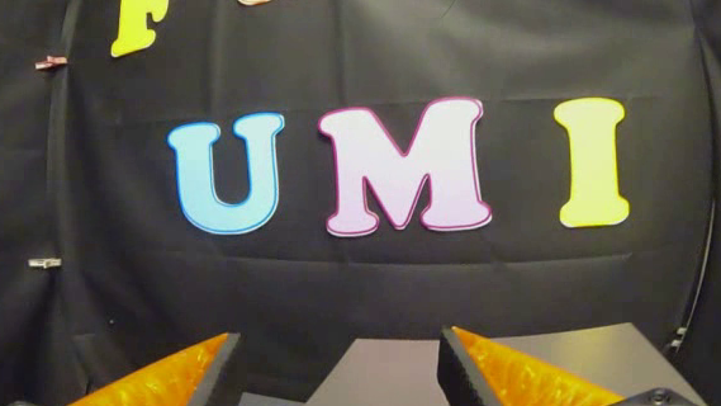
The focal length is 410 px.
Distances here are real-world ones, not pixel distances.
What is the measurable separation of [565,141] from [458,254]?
1.151 ft

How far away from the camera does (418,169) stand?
85.7cm

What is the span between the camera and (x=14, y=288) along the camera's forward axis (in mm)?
869

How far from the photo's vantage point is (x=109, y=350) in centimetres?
105.6

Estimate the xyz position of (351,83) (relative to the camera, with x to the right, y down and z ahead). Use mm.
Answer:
(-18, -300, 874)

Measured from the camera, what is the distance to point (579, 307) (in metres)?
0.792

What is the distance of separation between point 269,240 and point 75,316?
2.449ft

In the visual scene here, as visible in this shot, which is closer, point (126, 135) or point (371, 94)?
point (371, 94)

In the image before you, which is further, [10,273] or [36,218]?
[36,218]

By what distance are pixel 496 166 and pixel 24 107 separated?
4.372ft

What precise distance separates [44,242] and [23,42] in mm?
742

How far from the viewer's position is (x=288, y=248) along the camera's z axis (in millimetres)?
929

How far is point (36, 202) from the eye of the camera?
3.199ft

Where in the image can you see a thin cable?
(701, 265)

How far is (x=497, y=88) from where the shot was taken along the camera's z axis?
80.4cm

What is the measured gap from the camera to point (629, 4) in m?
0.710

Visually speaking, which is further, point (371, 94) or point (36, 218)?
point (36, 218)

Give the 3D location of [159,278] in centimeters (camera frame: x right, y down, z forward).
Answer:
(-53.2, 24.2, 100.4)
